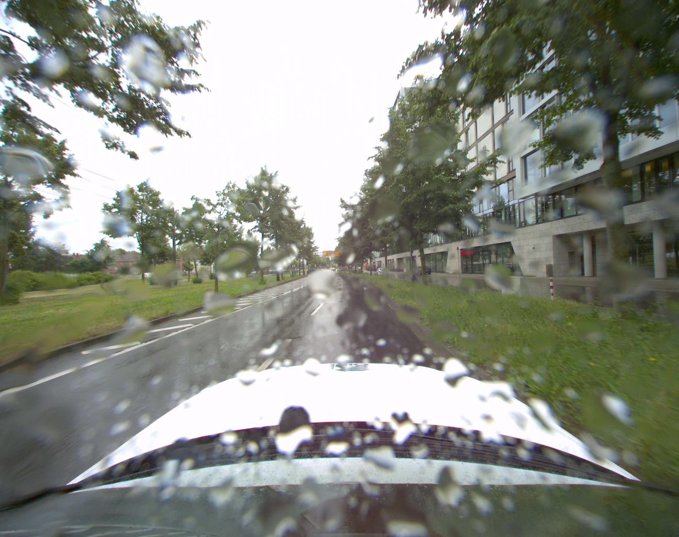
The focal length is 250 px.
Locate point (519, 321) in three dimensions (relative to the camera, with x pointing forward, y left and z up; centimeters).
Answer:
(530, -364, -113)

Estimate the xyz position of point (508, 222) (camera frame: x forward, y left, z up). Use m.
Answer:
(26.99, -17.43, 4.65)

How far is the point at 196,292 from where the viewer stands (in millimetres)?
18262

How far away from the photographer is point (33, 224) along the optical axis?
2350 cm

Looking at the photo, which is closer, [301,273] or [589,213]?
[589,213]

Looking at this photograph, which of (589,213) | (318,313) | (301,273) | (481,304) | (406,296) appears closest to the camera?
(481,304)

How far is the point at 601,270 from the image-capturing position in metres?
19.5

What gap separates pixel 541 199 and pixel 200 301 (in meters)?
27.6

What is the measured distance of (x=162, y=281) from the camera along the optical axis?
43.2 meters

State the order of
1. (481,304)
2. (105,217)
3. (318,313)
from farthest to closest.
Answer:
(105,217) > (318,313) > (481,304)

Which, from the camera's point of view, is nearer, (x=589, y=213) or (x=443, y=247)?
(x=589, y=213)

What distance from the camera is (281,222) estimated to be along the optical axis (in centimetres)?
2675

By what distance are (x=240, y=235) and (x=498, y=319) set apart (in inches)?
1723

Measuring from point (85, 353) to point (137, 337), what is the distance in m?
1.12

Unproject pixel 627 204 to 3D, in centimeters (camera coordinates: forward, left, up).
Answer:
(1579, -1758, 386)

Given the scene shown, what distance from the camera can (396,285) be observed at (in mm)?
16635

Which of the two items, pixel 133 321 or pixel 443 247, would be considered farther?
pixel 443 247

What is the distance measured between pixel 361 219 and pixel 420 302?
1668 centimetres

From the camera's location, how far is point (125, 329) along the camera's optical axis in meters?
6.37

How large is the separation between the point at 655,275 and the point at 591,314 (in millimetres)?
16079

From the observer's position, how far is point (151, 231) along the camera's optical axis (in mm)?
23584

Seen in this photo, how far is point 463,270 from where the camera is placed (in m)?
35.9

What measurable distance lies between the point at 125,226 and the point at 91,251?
16.1 meters
